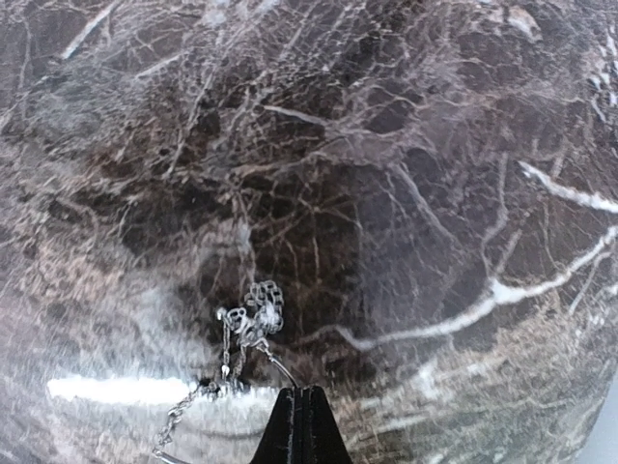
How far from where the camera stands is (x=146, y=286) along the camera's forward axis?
90mm

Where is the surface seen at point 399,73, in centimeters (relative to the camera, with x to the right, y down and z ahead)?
(2.9, -4.7, 8.7)

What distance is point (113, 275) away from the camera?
89 millimetres

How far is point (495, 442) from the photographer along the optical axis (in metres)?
0.122

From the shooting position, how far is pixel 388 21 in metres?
0.083

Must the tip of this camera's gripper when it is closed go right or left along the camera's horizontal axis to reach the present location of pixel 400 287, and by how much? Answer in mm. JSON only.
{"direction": "right", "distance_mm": 31}

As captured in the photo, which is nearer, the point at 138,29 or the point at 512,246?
the point at 138,29

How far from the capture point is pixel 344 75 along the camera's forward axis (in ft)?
0.281

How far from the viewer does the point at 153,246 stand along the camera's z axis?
0.089 m

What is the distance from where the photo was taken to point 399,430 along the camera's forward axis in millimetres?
111

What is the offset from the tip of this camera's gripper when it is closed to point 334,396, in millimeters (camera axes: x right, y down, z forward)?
(11, 4, 11)

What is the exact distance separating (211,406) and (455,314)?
0.089m

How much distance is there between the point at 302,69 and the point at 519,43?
0.082 m

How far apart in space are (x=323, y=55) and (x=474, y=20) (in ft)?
0.186

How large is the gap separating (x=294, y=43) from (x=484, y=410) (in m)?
0.158

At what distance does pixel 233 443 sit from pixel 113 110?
11.9 cm

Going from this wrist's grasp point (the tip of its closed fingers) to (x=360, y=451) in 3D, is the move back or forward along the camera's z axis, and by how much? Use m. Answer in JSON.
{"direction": "forward", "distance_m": 0.018}

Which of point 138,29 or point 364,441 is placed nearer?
point 138,29

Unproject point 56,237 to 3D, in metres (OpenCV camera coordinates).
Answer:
(-0.076, 0.001, 0.084)

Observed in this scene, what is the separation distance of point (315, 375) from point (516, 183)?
0.311ft

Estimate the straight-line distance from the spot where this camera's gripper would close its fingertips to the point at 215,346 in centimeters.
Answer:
3.1

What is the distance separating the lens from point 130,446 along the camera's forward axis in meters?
0.101

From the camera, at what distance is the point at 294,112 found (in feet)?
0.283

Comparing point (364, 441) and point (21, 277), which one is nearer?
point (21, 277)

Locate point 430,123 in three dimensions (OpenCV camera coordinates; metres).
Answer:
(0.039, -0.033, 0.090)
